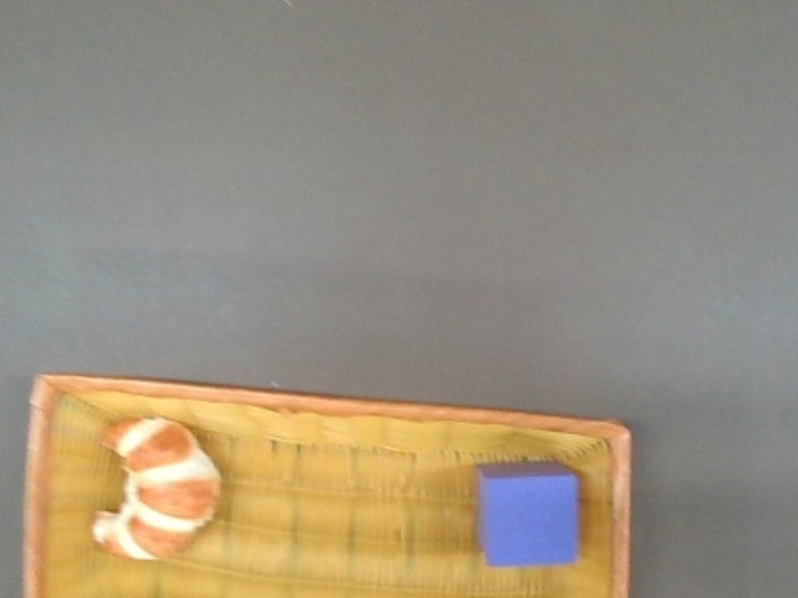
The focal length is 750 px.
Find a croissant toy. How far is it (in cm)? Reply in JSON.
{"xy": [172, 485], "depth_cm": 50.2}
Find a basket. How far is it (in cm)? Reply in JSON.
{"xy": [336, 562], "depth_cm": 55.9}
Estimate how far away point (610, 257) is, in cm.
56.5
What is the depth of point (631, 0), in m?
0.558
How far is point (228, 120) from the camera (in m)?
0.547
